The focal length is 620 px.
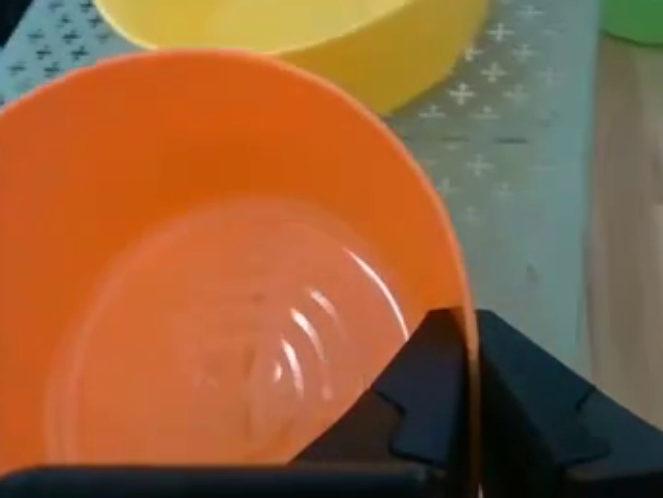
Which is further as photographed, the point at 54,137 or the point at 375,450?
the point at 54,137

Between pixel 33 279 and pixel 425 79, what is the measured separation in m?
0.110

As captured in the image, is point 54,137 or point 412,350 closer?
point 412,350

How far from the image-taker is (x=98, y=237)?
15.1 centimetres

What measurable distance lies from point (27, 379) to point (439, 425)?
0.376ft

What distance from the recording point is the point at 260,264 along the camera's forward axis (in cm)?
14.3

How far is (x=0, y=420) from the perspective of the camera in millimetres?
144

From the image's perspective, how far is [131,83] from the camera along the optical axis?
5.15 inches

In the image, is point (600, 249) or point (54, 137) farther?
point (600, 249)

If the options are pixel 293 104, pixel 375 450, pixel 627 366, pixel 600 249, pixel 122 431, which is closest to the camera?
pixel 375 450

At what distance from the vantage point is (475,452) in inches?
3.42

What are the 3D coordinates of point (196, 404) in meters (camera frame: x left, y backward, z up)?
(0.028, -0.138, -0.033)

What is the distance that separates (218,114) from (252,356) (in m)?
0.051

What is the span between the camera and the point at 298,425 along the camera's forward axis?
0.422ft

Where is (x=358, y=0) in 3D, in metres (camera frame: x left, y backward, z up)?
(-0.009, -0.204, 0.082)

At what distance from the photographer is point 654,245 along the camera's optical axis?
27.0 centimetres

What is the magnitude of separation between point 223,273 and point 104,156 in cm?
3.6

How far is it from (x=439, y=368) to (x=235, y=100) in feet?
0.240

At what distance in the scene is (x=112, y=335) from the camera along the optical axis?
0.492ft

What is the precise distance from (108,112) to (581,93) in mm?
119

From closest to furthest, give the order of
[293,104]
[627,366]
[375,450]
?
[375,450], [293,104], [627,366]

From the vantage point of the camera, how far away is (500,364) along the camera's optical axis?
8.2cm

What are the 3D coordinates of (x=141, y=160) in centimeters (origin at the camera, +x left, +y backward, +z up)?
(4.1, -14.3, 2.0)
